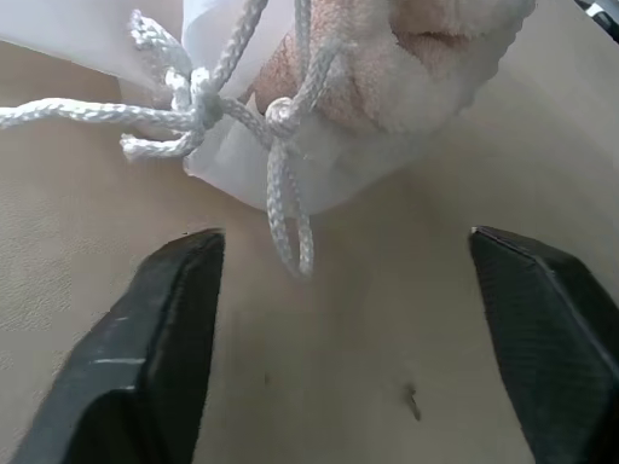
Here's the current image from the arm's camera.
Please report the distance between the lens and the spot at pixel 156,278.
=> Roughly 8 cm from the viewpoint.
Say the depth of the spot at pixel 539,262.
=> 8 cm from the camera.
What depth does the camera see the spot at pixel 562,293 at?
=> I'd say 7 cm.
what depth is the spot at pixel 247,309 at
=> It's 11 cm away.
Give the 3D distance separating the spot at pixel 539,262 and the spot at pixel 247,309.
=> Best guess: 6 cm.
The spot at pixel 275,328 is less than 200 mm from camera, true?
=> Yes
